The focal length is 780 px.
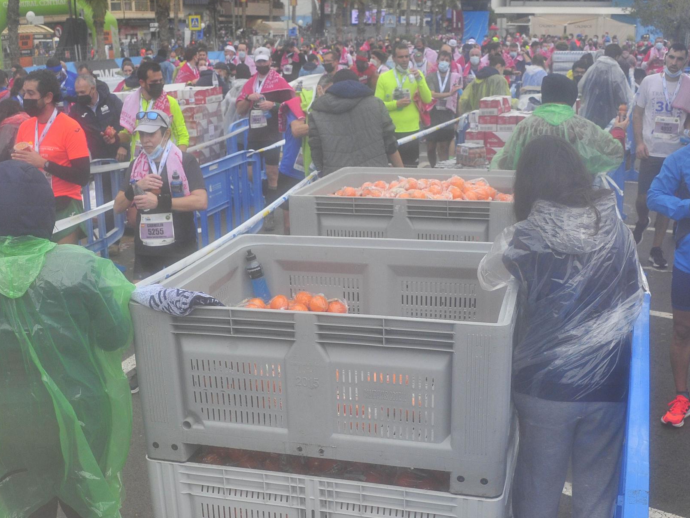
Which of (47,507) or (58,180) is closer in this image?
(47,507)

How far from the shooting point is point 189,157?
524 cm

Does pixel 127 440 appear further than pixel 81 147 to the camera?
No

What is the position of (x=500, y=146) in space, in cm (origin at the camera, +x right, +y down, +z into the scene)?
(165, -120, 825)

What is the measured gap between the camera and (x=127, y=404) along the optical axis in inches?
116

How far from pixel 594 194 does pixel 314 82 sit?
38.4 ft

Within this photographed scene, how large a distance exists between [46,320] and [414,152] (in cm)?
753

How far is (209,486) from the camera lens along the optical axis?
2.63 metres

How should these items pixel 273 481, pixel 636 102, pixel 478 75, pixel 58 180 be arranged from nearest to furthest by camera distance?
1. pixel 273 481
2. pixel 58 180
3. pixel 636 102
4. pixel 478 75

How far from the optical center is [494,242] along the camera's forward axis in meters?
2.84

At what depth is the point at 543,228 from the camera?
2.76m

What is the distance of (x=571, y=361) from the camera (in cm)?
273

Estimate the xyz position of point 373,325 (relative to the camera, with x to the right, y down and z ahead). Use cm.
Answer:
(9, 20, 235)

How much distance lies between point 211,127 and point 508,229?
28.3ft

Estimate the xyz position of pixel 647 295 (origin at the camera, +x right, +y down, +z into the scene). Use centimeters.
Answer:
(114, 14, 291)

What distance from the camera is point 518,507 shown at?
295cm

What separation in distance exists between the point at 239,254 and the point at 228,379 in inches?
35.2

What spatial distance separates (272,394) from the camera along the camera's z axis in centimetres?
251

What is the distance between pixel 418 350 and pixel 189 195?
3.16m

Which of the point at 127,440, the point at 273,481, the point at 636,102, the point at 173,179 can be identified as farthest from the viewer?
the point at 636,102

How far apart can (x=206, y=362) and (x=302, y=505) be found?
0.56 meters

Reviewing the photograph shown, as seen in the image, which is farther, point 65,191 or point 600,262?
point 65,191

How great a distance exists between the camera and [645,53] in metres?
33.2
